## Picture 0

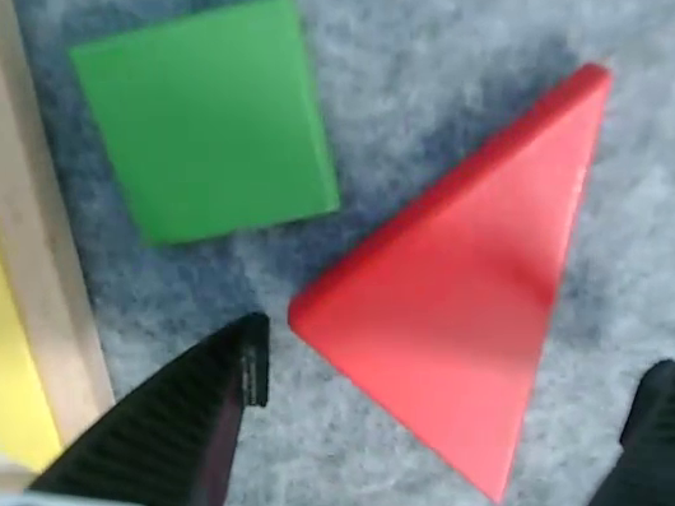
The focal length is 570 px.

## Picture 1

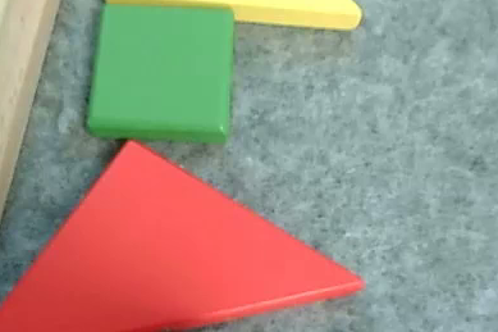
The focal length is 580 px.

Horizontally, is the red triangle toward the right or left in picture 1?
Left.
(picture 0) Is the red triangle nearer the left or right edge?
Right.
